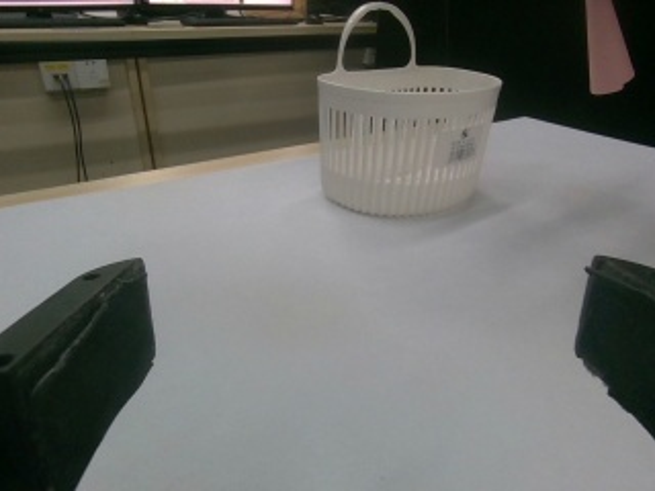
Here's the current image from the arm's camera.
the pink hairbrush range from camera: not in view
